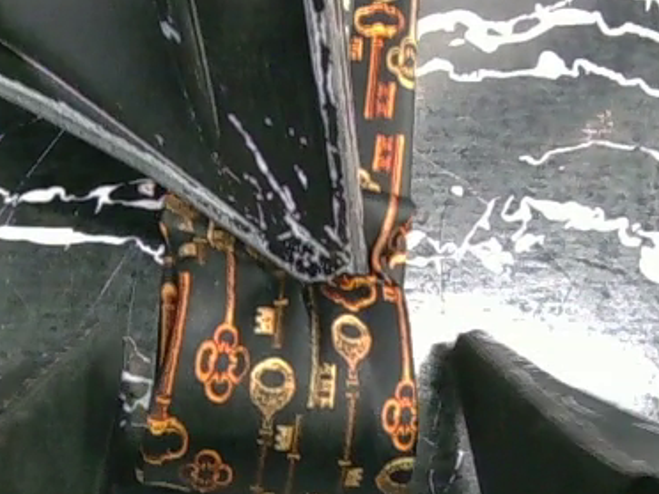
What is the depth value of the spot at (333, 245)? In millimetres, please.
126 millimetres.

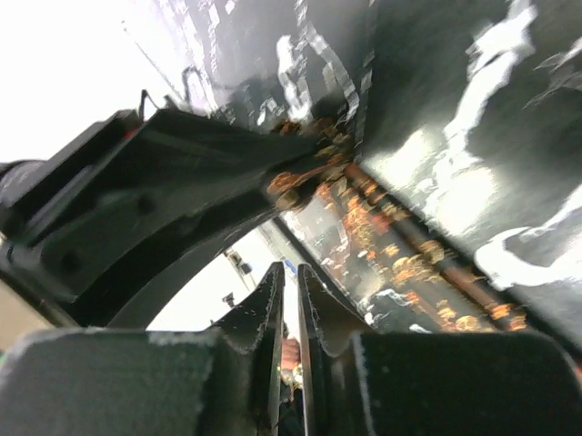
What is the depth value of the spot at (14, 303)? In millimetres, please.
125 millimetres.

